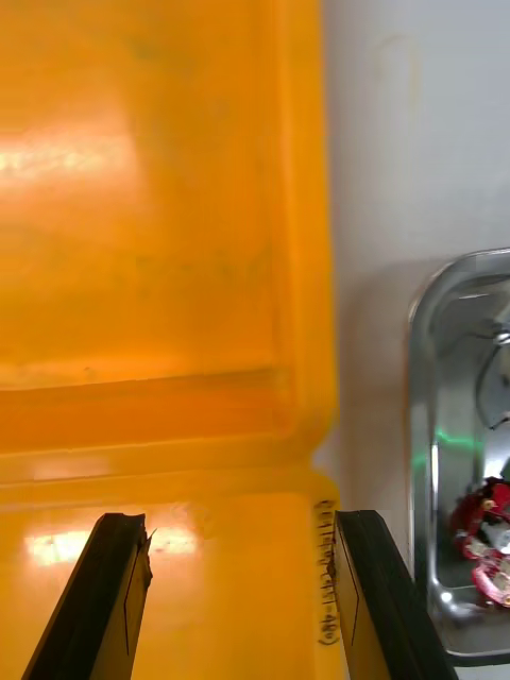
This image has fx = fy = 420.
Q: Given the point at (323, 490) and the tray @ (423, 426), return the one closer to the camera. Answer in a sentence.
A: The nearer one is the point at (323, 490).
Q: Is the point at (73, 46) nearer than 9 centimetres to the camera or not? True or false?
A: false
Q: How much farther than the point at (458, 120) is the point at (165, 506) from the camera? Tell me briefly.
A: 5.3 centimetres farther.
